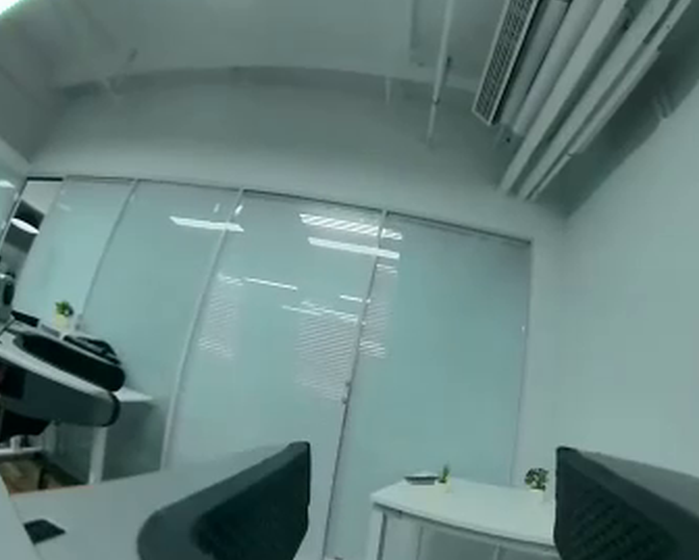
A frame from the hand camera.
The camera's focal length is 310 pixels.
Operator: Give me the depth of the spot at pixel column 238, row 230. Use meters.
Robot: 2.361
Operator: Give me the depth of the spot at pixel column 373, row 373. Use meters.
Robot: 1.920
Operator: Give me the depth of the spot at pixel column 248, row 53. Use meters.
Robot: 2.466
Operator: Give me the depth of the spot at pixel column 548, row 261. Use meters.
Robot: 2.024
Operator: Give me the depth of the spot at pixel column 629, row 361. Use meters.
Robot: 1.117
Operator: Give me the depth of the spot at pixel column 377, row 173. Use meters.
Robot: 2.394
